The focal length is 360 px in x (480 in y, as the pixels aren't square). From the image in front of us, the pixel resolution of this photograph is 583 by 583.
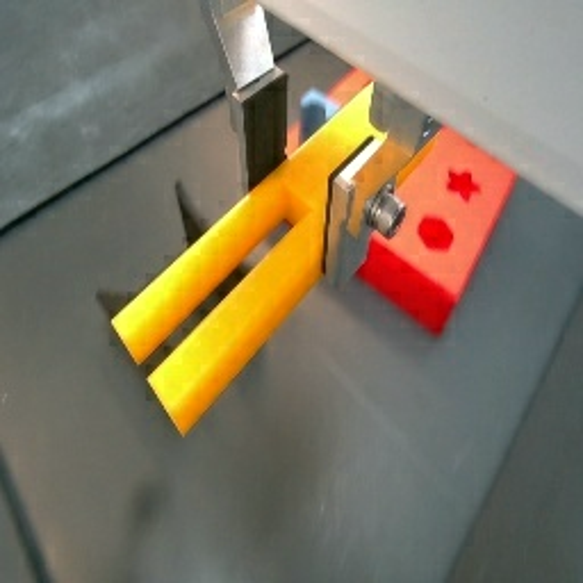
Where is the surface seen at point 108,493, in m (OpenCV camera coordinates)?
(-0.142, 0.122, 0.284)

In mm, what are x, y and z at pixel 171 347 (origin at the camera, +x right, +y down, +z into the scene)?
(-106, 40, 335)

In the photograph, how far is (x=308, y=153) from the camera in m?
0.167

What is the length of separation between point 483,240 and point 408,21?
1.073 ft

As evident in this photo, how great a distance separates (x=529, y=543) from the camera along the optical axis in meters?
0.236

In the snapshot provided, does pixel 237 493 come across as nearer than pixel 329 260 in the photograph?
No

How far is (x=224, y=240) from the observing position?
146 millimetres

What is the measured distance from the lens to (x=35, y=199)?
424 mm

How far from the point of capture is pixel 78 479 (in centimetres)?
28.8

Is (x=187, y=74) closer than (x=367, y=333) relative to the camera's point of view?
No

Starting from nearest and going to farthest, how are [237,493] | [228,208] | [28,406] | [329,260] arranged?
[329,260] → [237,493] → [28,406] → [228,208]

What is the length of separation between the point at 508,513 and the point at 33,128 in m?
0.565

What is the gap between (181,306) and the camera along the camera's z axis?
0.139 m

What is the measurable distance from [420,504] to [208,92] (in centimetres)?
48.6

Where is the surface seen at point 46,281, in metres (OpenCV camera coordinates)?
(-0.258, -0.008, 0.382)

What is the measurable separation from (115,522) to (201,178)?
1.011 ft

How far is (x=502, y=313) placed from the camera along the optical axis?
1.194 ft

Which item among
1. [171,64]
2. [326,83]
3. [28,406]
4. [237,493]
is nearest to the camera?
[237,493]

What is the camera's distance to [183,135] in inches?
19.74

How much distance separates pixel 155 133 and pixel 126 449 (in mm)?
335

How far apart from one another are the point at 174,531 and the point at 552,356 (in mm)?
363

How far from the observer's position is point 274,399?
321 mm

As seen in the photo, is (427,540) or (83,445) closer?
(427,540)
